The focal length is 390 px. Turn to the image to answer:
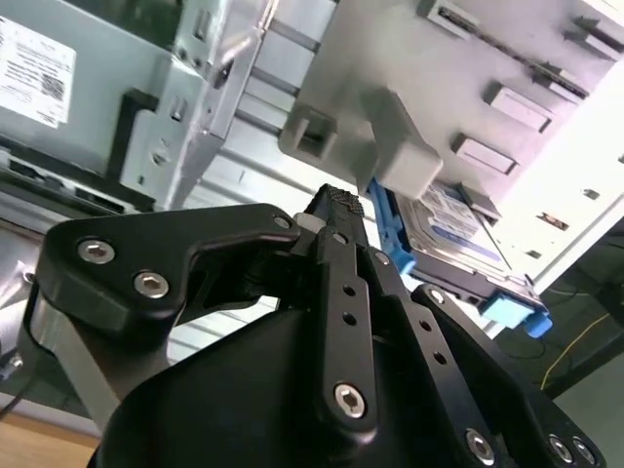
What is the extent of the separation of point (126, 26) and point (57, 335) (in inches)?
6.16

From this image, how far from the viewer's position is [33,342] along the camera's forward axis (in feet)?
0.250

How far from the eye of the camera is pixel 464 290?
0.800 feet

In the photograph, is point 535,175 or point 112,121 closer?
point 112,121

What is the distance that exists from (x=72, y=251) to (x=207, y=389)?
0.035 metres

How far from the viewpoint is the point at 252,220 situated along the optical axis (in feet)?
0.346

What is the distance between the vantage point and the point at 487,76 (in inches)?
12.33

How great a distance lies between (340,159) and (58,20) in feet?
0.777

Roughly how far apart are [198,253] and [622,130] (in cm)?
40.7

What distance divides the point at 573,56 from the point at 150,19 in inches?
12.20

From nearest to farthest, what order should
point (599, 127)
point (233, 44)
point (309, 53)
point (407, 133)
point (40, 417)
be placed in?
1. point (233, 44)
2. point (407, 133)
3. point (309, 53)
4. point (599, 127)
5. point (40, 417)

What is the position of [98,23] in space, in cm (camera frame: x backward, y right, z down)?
(-16.9, -9.3, -9.2)

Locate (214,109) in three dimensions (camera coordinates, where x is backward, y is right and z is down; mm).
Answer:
(-318, -79, -101)

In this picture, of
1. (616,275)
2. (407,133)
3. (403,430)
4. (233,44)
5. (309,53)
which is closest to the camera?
(403,430)

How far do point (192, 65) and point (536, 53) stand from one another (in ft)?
0.908

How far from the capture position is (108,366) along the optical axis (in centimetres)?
6.4

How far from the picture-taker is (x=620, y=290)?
138.1cm

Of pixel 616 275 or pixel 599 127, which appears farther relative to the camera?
pixel 616 275

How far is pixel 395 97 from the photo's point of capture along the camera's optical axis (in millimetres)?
308

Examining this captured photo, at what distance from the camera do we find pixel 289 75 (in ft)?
1.074

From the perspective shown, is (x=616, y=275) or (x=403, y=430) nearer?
(x=403, y=430)

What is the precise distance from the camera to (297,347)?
0.080 meters

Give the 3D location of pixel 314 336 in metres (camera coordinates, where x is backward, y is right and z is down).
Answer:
(-0.077, 0.001, 0.021)
